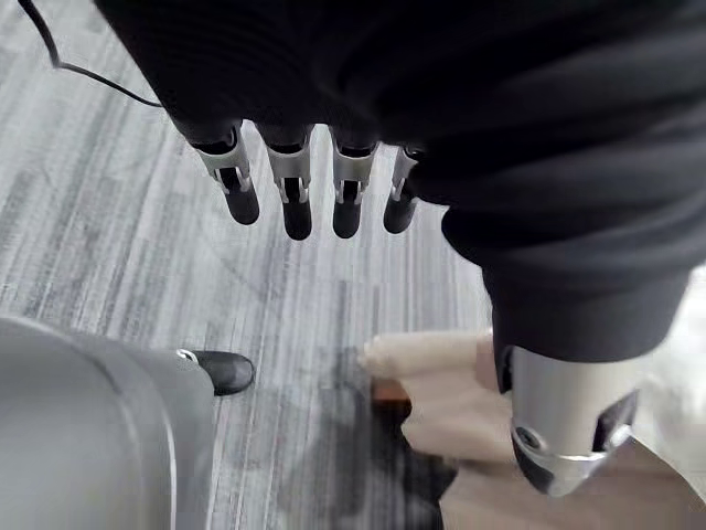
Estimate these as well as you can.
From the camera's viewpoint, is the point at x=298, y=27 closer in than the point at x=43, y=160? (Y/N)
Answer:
Y.
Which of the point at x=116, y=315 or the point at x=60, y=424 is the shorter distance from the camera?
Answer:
The point at x=60, y=424.
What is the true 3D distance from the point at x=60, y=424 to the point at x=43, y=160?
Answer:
68.4 centimetres.
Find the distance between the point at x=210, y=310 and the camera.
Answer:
58.8 centimetres.
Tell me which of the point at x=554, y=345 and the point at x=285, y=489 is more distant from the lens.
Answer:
The point at x=285, y=489.
